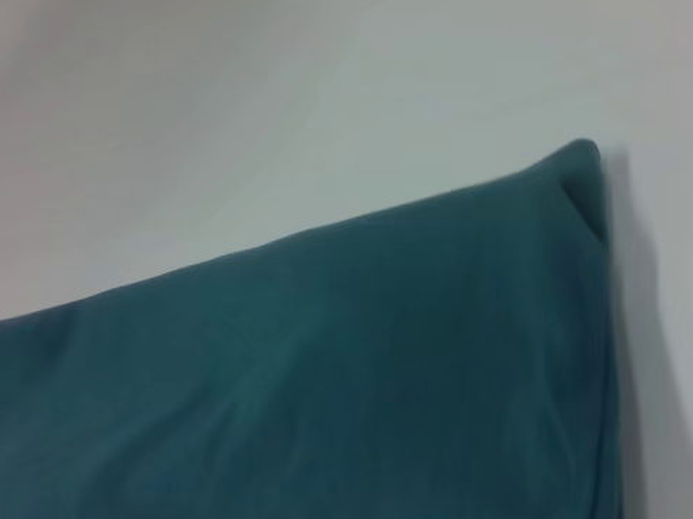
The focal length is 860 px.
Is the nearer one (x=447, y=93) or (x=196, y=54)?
(x=447, y=93)

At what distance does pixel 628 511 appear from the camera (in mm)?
239

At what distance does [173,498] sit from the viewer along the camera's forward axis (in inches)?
12.72

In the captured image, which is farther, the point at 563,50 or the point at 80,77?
the point at 80,77

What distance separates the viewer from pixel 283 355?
34.7 cm

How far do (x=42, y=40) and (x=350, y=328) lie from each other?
0.634 meters

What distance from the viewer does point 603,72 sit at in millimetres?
375

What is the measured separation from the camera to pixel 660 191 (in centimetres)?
31.3

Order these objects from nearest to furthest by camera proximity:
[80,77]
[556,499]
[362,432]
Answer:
[556,499], [362,432], [80,77]

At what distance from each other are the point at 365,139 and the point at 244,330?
12.3cm

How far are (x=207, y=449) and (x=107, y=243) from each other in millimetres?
202

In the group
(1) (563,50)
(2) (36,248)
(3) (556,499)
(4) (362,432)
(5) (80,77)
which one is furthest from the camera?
(5) (80,77)

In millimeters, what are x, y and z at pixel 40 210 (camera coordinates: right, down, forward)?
(-200, -32, 577)

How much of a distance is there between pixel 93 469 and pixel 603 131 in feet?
0.819

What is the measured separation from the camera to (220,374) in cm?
36.0

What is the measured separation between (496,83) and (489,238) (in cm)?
11.1

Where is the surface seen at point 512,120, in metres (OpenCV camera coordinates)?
(0.074, -0.062, 0.384)

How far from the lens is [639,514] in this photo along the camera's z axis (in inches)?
9.30

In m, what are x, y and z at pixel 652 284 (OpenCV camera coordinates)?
(0.102, 0.008, 0.287)

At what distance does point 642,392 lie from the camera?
0.856ft

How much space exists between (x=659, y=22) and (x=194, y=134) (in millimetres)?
280

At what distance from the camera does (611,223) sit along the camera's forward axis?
12.34 inches

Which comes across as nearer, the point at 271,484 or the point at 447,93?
the point at 271,484
